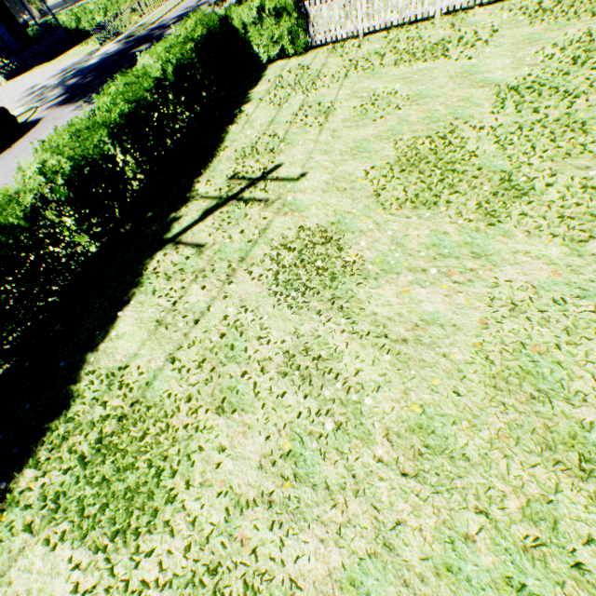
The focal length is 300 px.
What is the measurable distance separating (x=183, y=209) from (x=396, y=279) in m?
5.49

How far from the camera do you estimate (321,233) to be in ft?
18.2

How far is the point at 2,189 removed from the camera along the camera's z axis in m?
5.39

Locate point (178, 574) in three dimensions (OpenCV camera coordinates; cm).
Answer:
(-129, 298, 322)

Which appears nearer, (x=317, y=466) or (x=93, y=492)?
(x=317, y=466)

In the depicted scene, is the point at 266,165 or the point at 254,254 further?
the point at 266,165

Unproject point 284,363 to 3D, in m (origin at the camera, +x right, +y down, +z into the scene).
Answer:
(-0.19, 0.94, 4.28)

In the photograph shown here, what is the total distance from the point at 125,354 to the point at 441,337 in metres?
5.09

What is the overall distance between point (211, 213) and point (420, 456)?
6.21m

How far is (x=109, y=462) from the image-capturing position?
4039 millimetres

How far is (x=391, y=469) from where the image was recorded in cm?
326

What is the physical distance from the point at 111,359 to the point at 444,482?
5.28 meters

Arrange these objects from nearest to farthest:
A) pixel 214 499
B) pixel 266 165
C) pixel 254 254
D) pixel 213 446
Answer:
pixel 214 499 < pixel 213 446 < pixel 254 254 < pixel 266 165

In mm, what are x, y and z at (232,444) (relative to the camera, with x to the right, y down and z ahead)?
(-848, 1895, 3850)

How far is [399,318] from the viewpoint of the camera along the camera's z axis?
4238mm

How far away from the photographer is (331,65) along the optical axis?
10.1 m

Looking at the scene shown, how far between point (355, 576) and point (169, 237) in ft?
22.0

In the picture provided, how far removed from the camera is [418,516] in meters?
2.97

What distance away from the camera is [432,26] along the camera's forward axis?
9.80 metres

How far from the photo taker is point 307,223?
5.89m

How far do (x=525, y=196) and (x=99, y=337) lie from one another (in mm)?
7868

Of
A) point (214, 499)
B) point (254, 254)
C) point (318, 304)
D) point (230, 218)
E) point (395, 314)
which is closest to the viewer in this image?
point (214, 499)

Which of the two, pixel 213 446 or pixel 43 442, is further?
pixel 43 442
